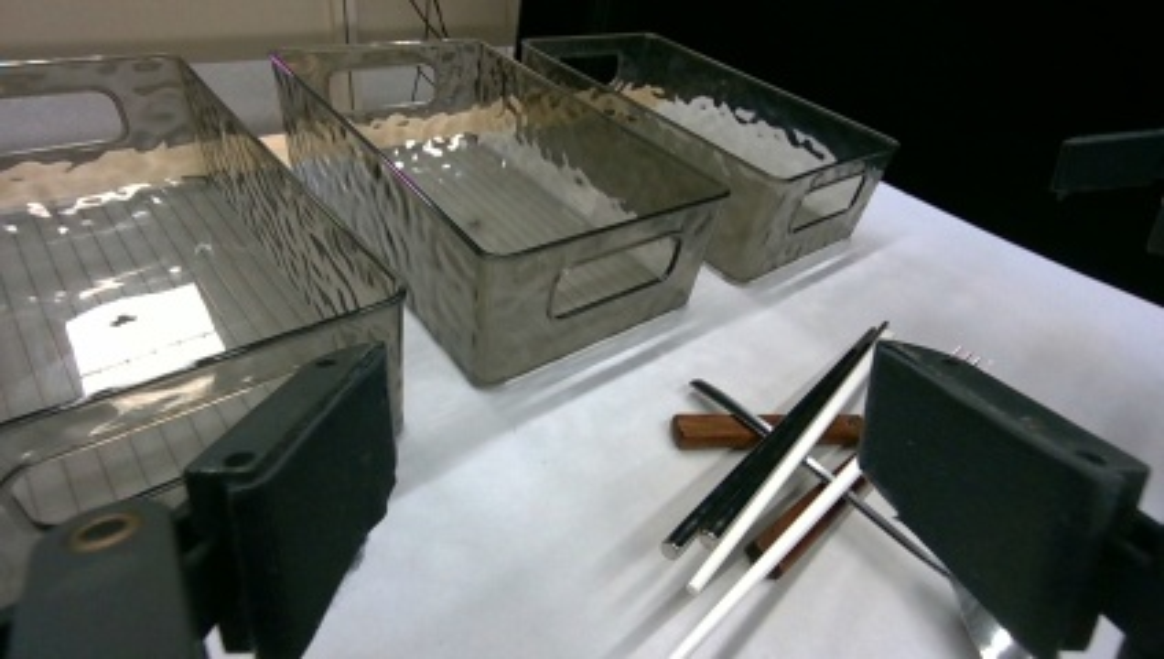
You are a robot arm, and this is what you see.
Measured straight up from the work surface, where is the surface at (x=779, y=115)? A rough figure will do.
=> Its height is 6 cm.
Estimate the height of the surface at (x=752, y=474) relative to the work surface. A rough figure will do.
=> It's 2 cm up.
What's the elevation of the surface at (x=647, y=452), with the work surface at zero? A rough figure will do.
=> Its height is 0 cm.
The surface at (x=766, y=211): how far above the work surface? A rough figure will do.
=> Its height is 6 cm.
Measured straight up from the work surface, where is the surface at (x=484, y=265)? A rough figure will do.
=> Its height is 7 cm.
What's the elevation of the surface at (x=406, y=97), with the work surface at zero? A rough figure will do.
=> Its height is 4 cm.
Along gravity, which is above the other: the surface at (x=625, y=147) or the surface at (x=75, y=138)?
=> The surface at (x=625, y=147) is higher.
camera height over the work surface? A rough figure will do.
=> It's 21 cm up.
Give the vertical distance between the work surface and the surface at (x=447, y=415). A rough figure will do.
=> It's 0 cm up.
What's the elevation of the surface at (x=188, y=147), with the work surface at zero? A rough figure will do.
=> It's 2 cm up.
